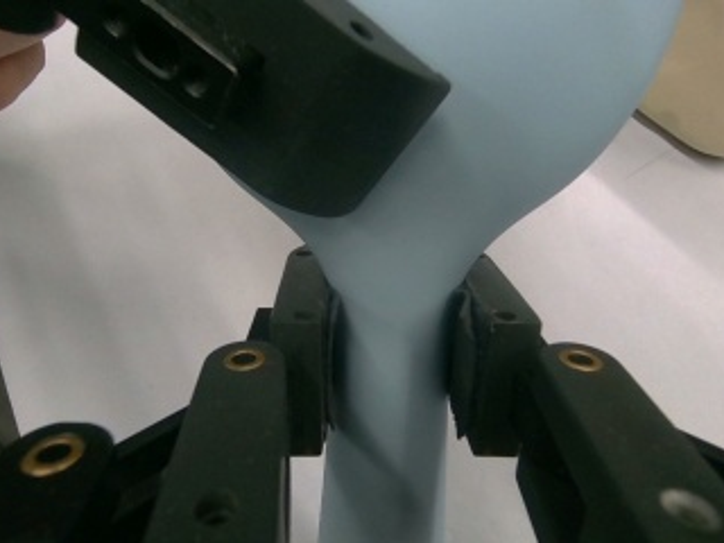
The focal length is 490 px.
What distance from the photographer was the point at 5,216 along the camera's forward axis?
21.3 centimetres

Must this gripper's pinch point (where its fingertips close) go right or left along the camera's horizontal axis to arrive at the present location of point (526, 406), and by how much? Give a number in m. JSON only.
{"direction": "right", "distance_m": 0.020}

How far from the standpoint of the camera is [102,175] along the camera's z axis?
8.93 inches

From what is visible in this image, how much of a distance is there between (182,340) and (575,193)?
18.3 centimetres

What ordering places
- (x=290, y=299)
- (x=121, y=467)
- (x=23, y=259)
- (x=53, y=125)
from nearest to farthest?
(x=121, y=467), (x=290, y=299), (x=23, y=259), (x=53, y=125)

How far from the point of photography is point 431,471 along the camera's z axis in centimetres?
9.0

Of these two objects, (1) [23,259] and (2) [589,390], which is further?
(1) [23,259]

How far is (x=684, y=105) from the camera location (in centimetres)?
22.8

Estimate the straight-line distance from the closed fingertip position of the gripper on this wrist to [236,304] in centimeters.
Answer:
9.7

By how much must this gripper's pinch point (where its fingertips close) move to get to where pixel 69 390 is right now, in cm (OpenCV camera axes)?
(-11.1, 3.4, 6.0)

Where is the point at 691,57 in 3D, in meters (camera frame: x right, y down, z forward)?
(0.142, -0.092, 0.216)

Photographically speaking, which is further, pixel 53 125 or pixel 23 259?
pixel 53 125

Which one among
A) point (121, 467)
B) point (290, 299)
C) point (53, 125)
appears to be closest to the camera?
point (121, 467)

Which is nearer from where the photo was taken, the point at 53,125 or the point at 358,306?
the point at 358,306

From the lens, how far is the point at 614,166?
0.238 meters

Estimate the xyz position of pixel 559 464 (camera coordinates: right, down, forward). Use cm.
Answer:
(2.6, 2.5, 6.5)

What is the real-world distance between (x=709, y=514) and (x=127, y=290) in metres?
0.196

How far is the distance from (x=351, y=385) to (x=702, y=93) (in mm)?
222

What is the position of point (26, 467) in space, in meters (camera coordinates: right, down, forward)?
(-0.038, 0.022, 0.053)

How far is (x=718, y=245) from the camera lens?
21.5cm

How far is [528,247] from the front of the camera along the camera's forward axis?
0.694ft

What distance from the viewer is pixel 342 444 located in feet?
0.299

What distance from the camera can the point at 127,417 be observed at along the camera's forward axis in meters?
0.168

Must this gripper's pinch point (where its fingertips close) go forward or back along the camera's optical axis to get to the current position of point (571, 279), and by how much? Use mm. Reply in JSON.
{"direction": "forward", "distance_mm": 91}

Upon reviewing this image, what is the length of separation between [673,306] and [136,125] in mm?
258

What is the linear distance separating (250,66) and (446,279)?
4.6 cm
